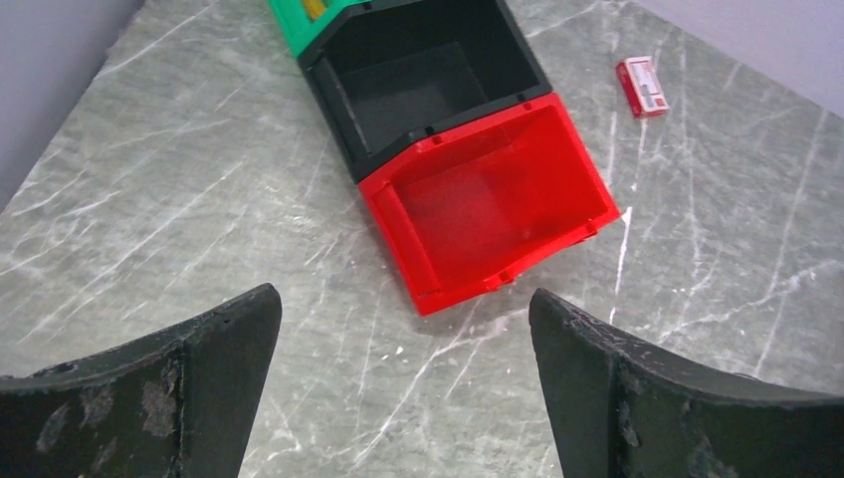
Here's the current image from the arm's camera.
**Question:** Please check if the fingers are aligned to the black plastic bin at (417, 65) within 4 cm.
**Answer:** No.

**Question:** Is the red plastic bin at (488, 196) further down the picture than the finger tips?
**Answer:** No.

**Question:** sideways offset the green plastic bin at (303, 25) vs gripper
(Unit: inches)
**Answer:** Just about 3.8 in left.

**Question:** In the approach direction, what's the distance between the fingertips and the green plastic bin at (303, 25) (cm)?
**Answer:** Estimated 28.6 cm.

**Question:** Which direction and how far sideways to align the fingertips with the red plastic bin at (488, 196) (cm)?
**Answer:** That's 6.8 cm right.

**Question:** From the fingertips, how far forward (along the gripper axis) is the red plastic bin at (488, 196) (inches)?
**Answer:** Around 8.4 in to go.

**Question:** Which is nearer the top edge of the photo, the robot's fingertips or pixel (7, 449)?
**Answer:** The robot's fingertips are closer to the top edge than pixel (7, 449).

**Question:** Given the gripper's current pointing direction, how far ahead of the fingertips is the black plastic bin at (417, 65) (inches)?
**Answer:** 12.7 in or so.

